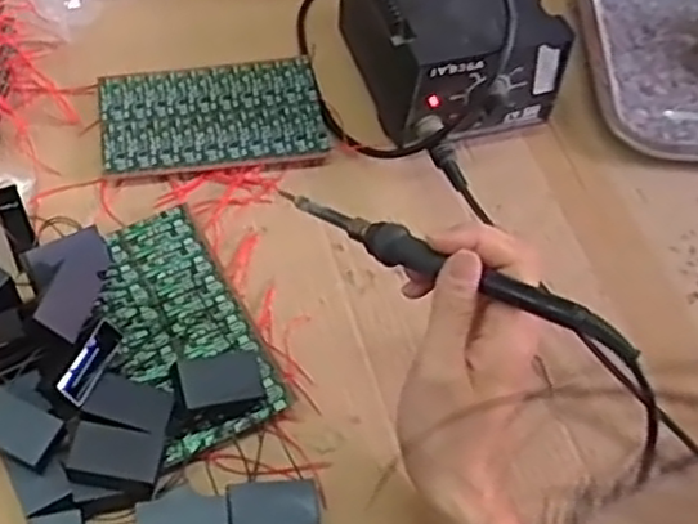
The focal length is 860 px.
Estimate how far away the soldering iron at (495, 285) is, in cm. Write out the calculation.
Edges: (282, 195), (640, 355)
True size parallel to the image plane ≈ 20.4 cm
Size in pixels = √((640 − 282)² + (355 − 195)²) = 392 px
Distance = focal length × true size / size in pixels = 860 × 20.4 / 392 = 44.8 cm
